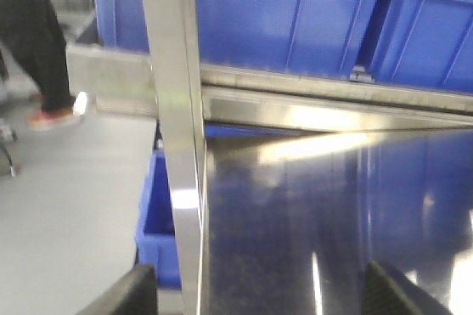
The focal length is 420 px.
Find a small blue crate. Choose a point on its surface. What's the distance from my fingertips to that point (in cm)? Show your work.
Where the fingertips would meet: pixel (263, 289), depth: about 12.0 cm
Small blue crate: pixel (155, 237), depth: about 90.5 cm
Ahead = object depth - fingertip depth = 90.5 - 12.0 = 78.5 cm
Right of the fingertips: about -23.0 cm
Down from the fingertips: about 8.2 cm
Distance = sqrt(ahead^2 + right^2 + down^2) = sqrt(78.5^2 + (-23.0)^2 + 8.2^2) = 82.2 cm
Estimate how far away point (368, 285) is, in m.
0.12
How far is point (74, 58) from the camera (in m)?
0.61
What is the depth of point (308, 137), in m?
0.67
